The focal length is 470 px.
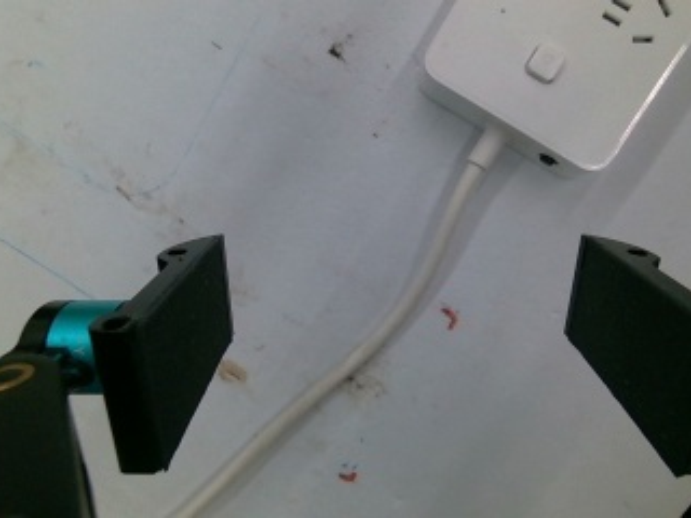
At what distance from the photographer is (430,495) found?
0.233 m

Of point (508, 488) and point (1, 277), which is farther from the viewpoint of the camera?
point (1, 277)

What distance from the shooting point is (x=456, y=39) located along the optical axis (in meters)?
0.185

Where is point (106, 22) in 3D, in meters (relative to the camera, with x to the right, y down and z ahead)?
(-0.117, -0.116, 0.232)

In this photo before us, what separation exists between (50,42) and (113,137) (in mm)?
57

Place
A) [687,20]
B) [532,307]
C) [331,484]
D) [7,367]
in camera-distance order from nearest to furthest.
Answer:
[7,367] → [687,20] → [532,307] → [331,484]

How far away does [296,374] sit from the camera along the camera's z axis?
23.6 centimetres

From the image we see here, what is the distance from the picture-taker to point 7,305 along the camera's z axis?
253 millimetres

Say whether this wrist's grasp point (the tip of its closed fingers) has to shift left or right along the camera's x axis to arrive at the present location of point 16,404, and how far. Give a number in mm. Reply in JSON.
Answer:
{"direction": "left", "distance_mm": 55}

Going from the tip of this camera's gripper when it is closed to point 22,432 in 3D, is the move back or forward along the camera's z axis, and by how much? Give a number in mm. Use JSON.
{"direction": "back", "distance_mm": 57}

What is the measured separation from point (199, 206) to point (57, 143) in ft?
0.267

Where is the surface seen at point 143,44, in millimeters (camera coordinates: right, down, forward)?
(-98, -105, 231)

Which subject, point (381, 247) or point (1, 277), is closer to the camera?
point (381, 247)

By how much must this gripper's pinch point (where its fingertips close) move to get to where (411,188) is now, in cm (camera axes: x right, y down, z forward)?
(1.8, -4.1, 10.7)

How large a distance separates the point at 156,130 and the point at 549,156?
0.184 meters

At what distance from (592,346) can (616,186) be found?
0.136 m

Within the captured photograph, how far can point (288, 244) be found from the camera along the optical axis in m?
0.231

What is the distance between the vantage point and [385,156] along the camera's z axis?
22.1 centimetres

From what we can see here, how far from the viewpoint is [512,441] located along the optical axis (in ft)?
0.739

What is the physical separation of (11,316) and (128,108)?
128 millimetres

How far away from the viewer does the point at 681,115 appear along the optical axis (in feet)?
0.665

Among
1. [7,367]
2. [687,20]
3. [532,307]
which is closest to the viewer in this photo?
[7,367]

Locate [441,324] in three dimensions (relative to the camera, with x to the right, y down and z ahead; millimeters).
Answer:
(46, 32, 225)

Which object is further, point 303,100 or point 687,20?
point 303,100

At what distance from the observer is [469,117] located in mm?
206

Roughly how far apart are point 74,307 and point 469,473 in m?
0.206

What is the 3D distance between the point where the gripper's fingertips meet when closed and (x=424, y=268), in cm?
10.6
